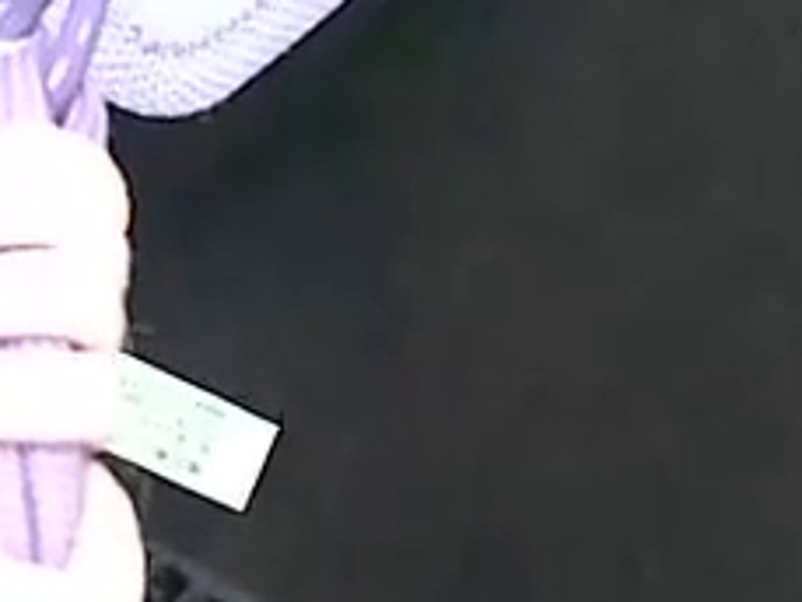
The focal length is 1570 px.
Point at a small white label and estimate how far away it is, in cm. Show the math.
Position in the image: (187, 435)
Edge pixels: (163, 479), (203, 389)
Apparent size = sqrt((203 - 163)**2 + (479 - 389)**2) = 98 px
Actual size ~ 1.7 cm
Depth = focal length * actual size / apparent size = 1570 * 1.7 / 98 = 27.2 cm
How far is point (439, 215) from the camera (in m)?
0.28
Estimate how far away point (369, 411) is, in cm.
28.0
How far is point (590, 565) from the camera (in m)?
0.29
